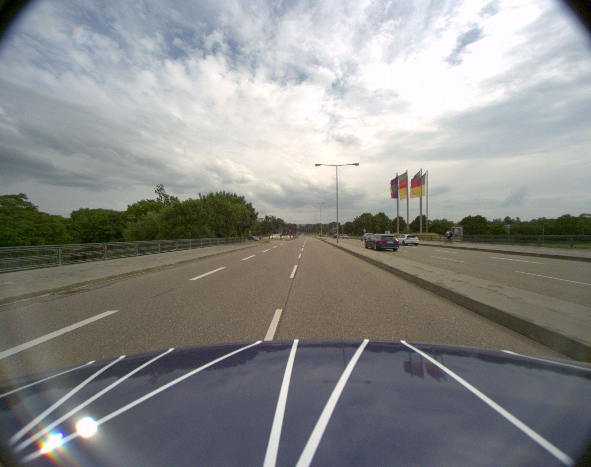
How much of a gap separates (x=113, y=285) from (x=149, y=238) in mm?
35165

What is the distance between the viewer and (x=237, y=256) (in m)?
17.0

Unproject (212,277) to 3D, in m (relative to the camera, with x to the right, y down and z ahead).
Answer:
(-3.47, 1.70, 8.58)

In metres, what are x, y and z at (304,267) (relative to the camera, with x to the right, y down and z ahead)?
(0.41, 1.55, 10.30)

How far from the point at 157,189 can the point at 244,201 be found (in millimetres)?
23238

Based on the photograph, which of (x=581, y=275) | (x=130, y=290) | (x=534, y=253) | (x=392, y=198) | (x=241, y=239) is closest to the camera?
(x=130, y=290)

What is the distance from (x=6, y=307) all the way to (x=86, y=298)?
142 cm

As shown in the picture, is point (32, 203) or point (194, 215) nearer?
point (194, 215)

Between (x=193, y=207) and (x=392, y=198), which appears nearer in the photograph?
(x=193, y=207)

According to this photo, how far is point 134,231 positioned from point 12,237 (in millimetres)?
24212

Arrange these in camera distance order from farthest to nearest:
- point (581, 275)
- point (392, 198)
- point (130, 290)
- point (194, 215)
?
point (392, 198) → point (194, 215) → point (581, 275) → point (130, 290)

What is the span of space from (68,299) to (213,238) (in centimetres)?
2245

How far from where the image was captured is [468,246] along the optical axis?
22.0 meters

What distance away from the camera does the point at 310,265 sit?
11.0 meters

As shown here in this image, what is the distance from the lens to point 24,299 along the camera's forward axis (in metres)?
5.57

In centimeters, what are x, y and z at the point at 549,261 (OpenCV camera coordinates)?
(1495, 153, 1229)

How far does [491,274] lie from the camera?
27.0 ft

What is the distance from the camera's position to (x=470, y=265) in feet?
34.1

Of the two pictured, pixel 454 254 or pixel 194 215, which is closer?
pixel 454 254

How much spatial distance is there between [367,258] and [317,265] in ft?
8.75

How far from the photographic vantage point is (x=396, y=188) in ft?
208

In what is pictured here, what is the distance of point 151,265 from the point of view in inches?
456

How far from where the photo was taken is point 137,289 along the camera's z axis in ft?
23.2
